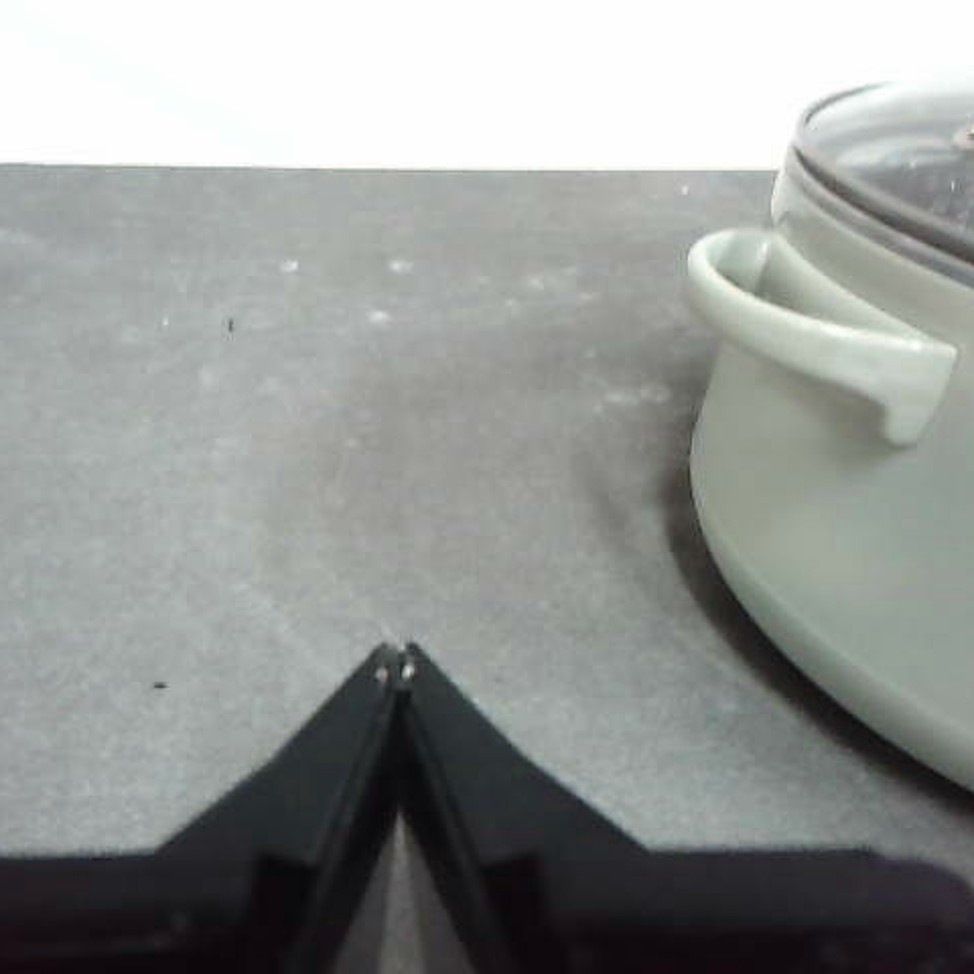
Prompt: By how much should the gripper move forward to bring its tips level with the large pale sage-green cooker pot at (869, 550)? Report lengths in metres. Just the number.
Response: 0.089

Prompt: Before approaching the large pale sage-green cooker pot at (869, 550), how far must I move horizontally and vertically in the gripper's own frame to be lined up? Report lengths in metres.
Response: right: 0.114, then down: 0.021

